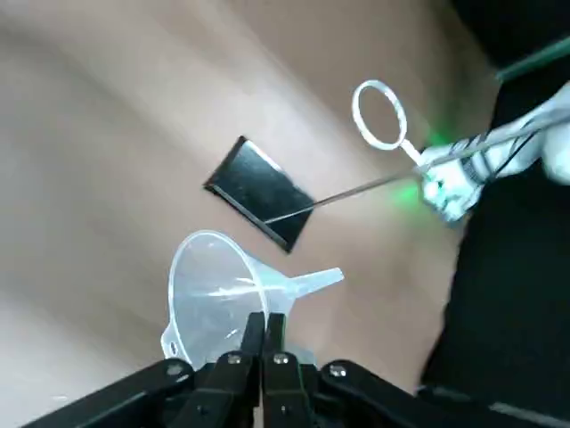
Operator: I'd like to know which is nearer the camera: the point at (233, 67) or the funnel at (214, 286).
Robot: The funnel at (214, 286)
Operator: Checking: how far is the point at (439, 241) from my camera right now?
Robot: Approx. 37.3 in
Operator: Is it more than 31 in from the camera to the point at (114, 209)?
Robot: No
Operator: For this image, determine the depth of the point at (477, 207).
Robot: Approx. 39.9 in
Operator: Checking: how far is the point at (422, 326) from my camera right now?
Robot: Approx. 33.6 in
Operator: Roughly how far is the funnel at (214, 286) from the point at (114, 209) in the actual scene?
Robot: Approx. 14.2 in
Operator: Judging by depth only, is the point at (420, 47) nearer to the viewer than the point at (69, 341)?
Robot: No
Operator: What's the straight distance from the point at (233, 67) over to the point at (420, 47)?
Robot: Approx. 26.6 in
